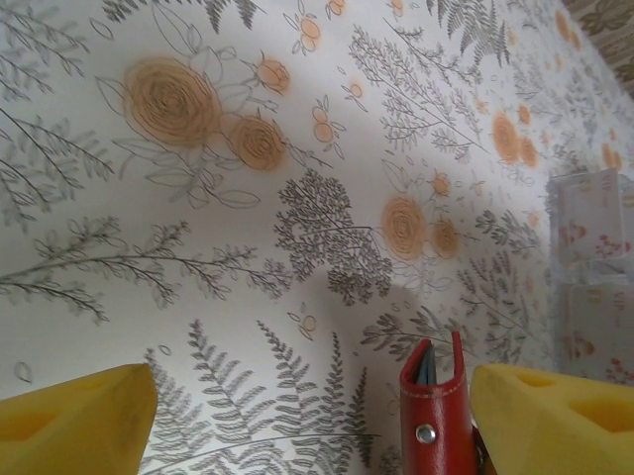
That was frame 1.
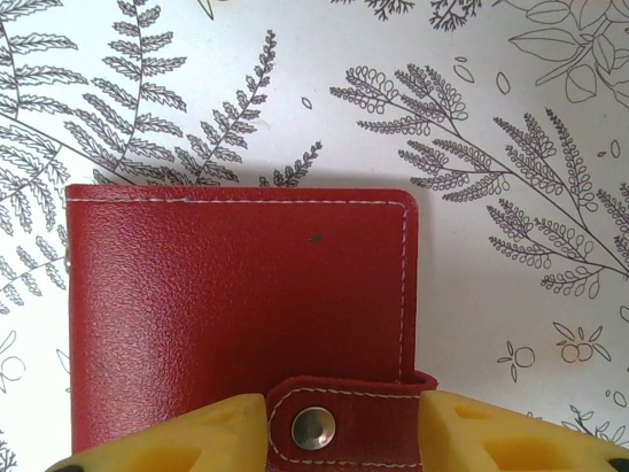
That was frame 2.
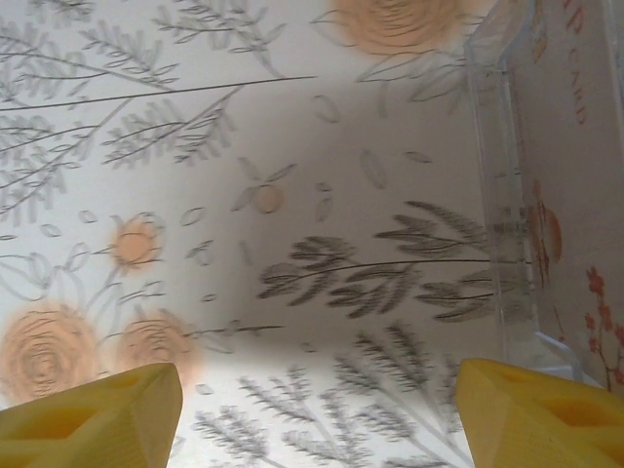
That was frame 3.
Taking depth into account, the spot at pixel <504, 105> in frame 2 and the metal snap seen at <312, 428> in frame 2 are 0.09 m apart.
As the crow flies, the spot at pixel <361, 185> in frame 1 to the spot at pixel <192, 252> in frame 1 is 0.11 m.
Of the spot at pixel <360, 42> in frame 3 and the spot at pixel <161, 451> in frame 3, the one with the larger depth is the spot at pixel <360, 42> in frame 3.
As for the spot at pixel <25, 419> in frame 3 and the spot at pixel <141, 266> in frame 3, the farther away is the spot at pixel <141, 266> in frame 3.
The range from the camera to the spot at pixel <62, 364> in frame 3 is 0.13 m.
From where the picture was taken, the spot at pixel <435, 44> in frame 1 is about 0.30 m away.
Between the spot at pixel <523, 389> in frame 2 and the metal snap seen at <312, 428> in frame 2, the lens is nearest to the metal snap seen at <312, 428> in frame 2.
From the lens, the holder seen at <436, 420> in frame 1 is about 0.13 m away.
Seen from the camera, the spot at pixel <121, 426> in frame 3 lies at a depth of 0.07 m.
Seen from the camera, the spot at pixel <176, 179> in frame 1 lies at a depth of 0.16 m.
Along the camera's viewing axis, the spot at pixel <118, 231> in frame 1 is 0.14 m out.
